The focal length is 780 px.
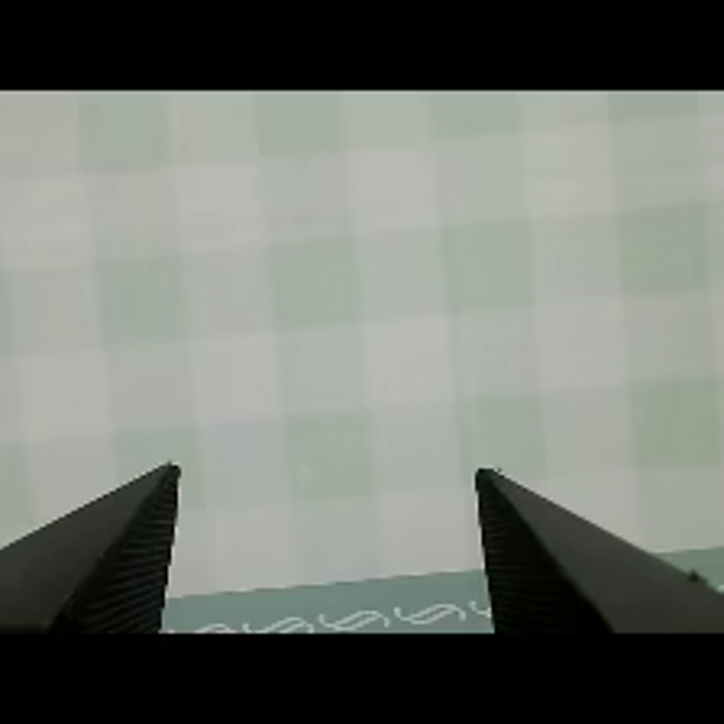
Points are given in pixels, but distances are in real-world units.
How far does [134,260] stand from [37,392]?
74 mm

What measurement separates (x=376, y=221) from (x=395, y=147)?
34 millimetres

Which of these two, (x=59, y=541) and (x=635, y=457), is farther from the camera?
(x=635, y=457)

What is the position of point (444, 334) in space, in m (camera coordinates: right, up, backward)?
(0.048, 0.018, -0.346)

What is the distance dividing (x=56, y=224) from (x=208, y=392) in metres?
0.101

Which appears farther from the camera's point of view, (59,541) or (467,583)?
(467,583)

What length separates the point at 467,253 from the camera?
0.344 metres

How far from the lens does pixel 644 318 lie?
0.344 metres

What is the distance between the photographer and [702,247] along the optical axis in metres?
0.342

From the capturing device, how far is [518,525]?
0.334ft

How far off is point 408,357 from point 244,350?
0.241 feet

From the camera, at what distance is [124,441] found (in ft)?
1.147

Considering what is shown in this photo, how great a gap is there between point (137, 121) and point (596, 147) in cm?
20.3

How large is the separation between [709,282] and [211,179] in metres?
0.225

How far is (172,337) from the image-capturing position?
347 mm

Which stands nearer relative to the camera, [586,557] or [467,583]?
[586,557]

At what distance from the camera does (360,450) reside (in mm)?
348

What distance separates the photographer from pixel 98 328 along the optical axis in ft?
1.139

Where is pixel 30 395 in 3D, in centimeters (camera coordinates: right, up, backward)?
(-13.8, -1.0, -34.9)

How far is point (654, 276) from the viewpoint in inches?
13.51

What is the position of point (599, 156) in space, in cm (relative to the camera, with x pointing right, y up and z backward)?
(11.5, 9.6, -34.2)
